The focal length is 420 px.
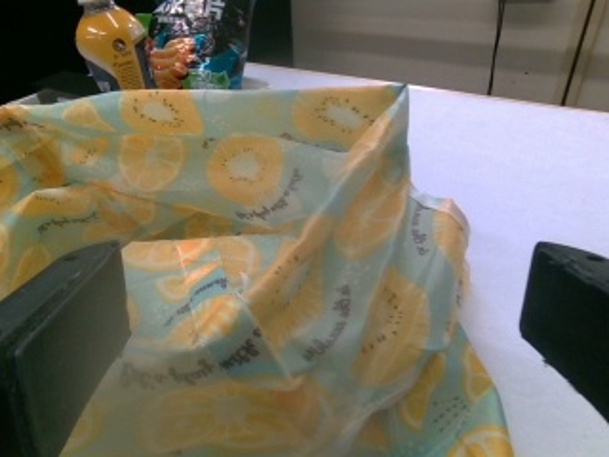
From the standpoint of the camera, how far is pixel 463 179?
338 millimetres

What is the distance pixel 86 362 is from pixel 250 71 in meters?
0.633

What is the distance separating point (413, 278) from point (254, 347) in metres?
0.067

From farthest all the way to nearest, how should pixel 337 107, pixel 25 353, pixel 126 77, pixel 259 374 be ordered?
pixel 126 77, pixel 337 107, pixel 259 374, pixel 25 353

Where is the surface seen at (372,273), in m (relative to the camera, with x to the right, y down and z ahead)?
(0.023, 0.015, 0.141)

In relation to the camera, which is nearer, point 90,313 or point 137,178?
point 90,313

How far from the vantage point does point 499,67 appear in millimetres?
1406

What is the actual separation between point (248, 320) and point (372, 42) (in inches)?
66.97

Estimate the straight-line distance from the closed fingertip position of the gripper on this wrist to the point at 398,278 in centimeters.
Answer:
5.0

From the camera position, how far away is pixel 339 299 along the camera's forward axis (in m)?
0.135

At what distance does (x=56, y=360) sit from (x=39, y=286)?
0.047 ft

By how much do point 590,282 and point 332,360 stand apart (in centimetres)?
7.5

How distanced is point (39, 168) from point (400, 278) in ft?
0.625

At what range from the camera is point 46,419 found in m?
0.060

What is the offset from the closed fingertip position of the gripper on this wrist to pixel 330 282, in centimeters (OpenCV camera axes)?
(0.5, 1.1, 2.4)

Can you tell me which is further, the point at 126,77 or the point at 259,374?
the point at 126,77

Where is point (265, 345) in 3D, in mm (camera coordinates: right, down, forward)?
(-11, 33, 117)

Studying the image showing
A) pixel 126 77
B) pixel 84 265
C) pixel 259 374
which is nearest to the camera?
pixel 84 265

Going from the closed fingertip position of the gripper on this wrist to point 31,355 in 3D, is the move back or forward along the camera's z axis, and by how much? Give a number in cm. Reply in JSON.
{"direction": "back", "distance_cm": 5.6}

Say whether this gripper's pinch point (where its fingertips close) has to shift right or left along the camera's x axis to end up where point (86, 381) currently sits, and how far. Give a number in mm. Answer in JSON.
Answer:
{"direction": "left", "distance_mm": 43}

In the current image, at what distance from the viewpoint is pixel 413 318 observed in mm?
144

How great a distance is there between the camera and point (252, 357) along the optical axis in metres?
0.116

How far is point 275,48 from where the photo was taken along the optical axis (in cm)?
140.4

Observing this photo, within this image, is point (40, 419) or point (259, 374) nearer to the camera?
point (40, 419)

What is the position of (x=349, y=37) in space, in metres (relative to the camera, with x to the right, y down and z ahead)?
(0.179, -0.766, 1.659)

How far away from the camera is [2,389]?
2.12 inches

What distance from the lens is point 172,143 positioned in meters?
0.194
